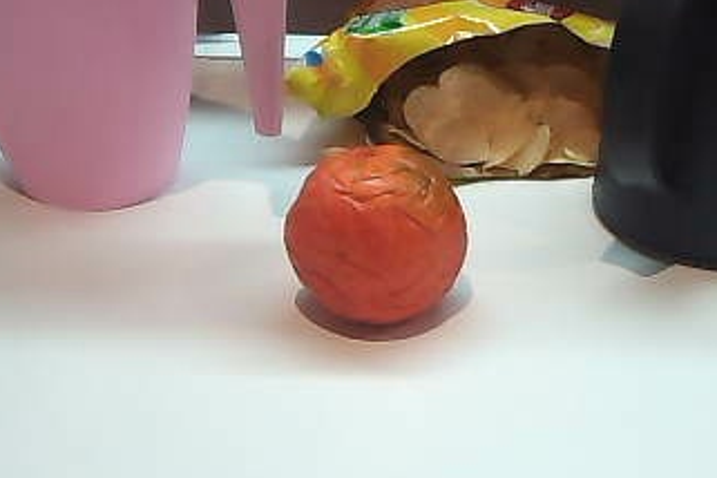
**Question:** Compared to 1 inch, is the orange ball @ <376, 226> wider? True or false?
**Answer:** True

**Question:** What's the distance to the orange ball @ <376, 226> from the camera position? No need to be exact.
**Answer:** 38 centimeters

